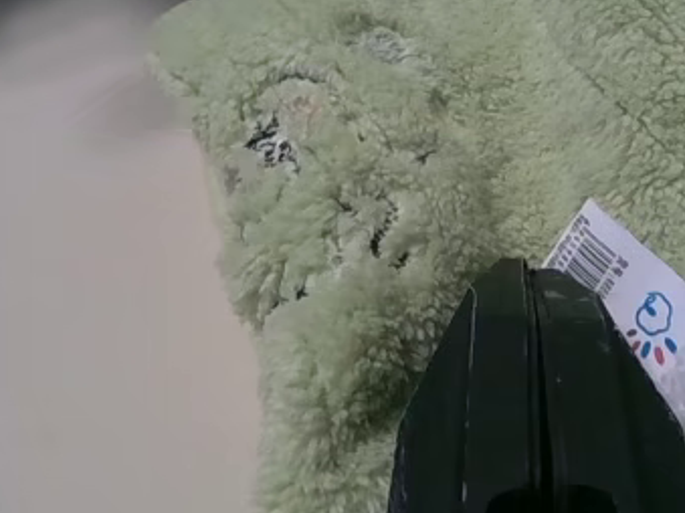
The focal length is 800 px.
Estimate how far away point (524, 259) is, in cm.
12.8
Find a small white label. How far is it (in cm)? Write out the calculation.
Position in the image: (655, 308)
Edges: (567, 229), (679, 342)
Size in pixels = √((679 − 567)² + (342 − 229)²) = 159 px
True size ≈ 2.5 cm
Distance from the camera = focal length × true size ÷ size in pixels = 800 × 2.5 ÷ 159 = 12.6 cm
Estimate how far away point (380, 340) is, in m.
0.12
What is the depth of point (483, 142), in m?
0.14
